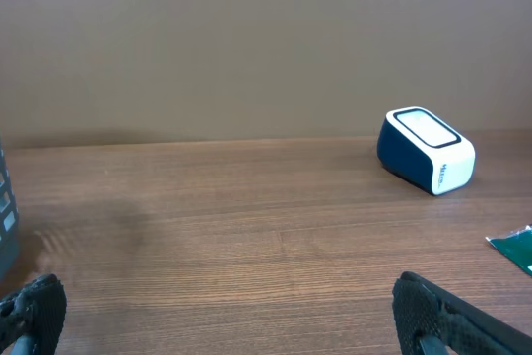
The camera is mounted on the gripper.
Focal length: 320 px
teleop check: sideways distance from claw to the mint packet, in cm?
31.7 cm right
